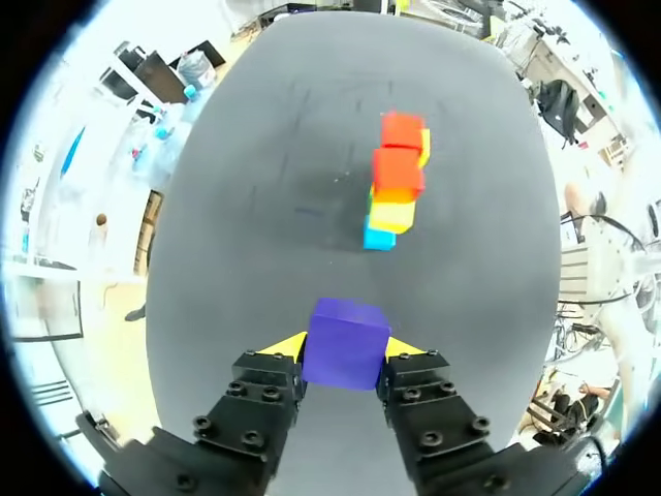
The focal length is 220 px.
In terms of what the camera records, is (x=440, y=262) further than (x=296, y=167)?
No

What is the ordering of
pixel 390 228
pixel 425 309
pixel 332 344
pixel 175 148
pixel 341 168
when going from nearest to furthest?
pixel 332 344 < pixel 390 228 < pixel 425 309 < pixel 341 168 < pixel 175 148

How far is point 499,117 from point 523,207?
17.9 cm

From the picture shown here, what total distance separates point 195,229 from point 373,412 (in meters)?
0.345

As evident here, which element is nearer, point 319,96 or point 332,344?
point 332,344

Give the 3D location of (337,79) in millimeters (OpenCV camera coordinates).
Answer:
(-5, -290, 278)

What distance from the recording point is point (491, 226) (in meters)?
0.239

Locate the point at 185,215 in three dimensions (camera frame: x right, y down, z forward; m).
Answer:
(-0.233, -0.056, 0.263)

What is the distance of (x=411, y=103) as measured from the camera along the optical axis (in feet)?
0.871

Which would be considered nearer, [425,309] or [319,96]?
[425,309]

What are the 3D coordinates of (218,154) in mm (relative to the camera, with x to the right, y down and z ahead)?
(-188, -151, 272)

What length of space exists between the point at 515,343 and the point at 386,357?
0.949 feet

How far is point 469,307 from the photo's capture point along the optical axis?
0.229m

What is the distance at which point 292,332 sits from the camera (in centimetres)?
23.8

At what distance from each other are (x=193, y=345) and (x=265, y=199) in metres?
0.234

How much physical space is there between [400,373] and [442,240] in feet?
0.696

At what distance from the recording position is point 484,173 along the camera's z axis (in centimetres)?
24.7

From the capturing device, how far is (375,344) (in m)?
0.075

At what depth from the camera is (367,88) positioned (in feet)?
0.894

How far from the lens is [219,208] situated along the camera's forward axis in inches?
10.26

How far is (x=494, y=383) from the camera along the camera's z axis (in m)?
0.212

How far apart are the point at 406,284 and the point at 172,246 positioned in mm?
333

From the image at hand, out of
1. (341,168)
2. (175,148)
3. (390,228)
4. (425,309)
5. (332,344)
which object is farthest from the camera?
(175,148)
